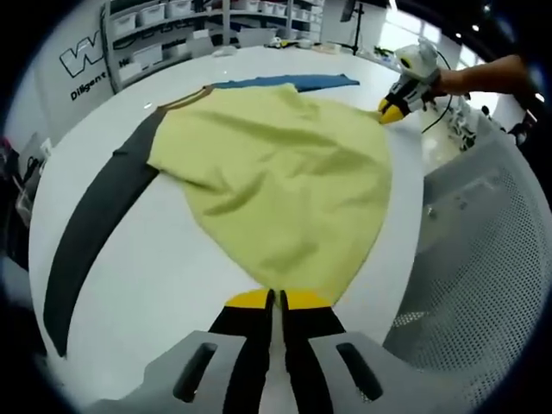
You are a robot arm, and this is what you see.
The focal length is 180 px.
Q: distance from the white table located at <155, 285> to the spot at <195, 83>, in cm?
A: 50.4
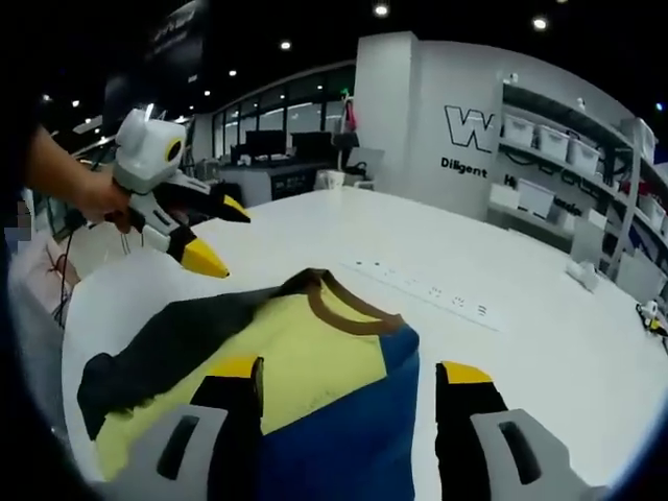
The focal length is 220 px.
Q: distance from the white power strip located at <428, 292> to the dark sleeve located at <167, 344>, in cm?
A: 38.0
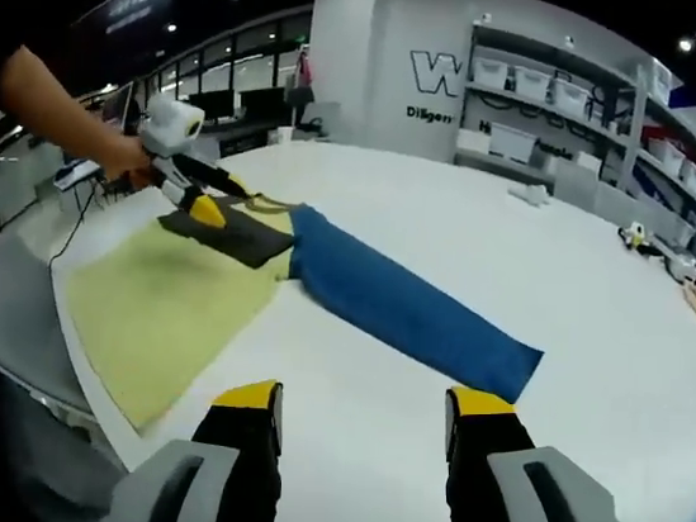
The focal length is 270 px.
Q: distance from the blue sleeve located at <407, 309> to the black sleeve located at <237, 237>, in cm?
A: 27.4
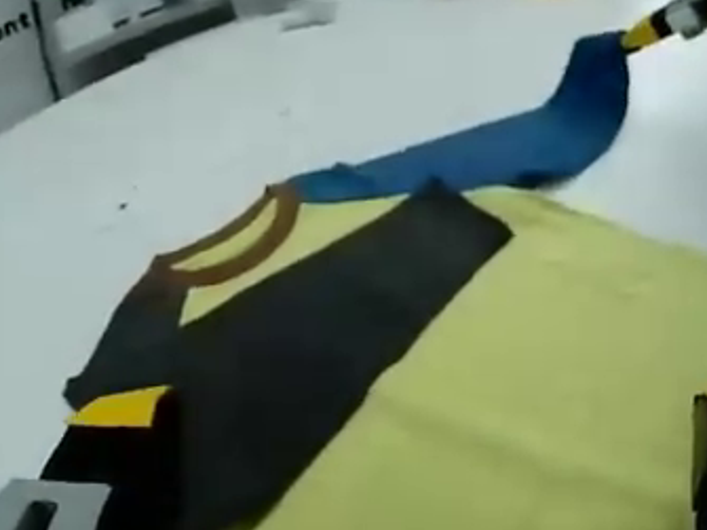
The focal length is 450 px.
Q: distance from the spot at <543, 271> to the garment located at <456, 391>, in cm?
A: 10.9
